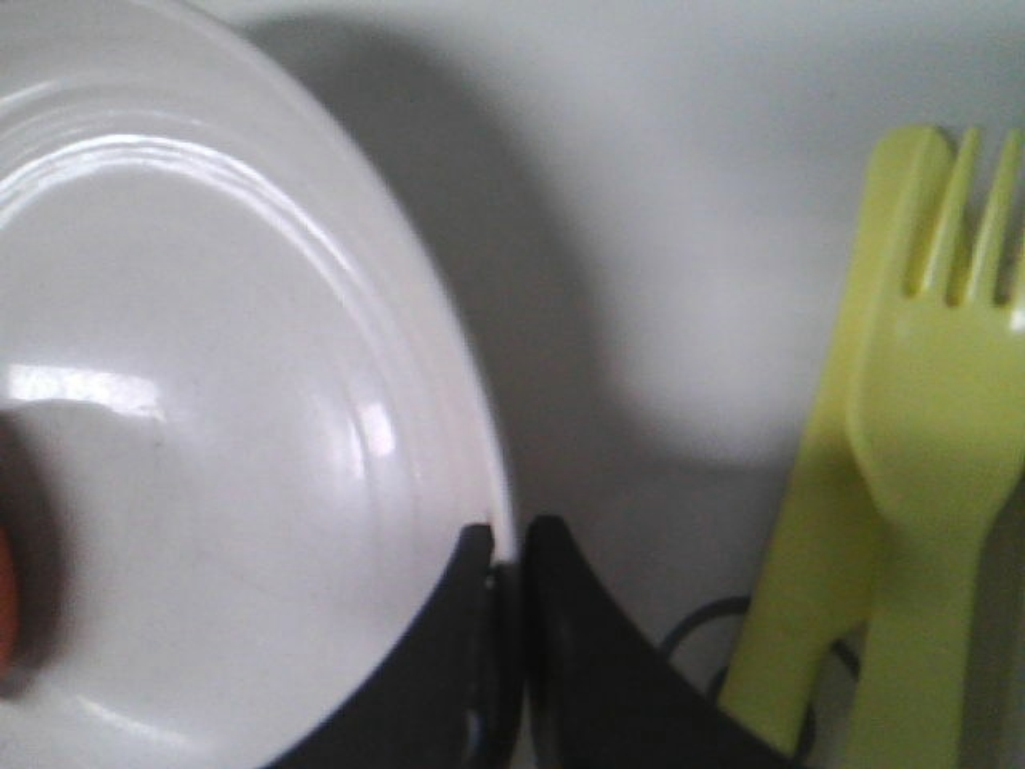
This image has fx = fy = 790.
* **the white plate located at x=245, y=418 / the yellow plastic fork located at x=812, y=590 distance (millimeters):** 105
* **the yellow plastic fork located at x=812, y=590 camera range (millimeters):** 117
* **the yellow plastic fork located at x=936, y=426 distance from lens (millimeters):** 111
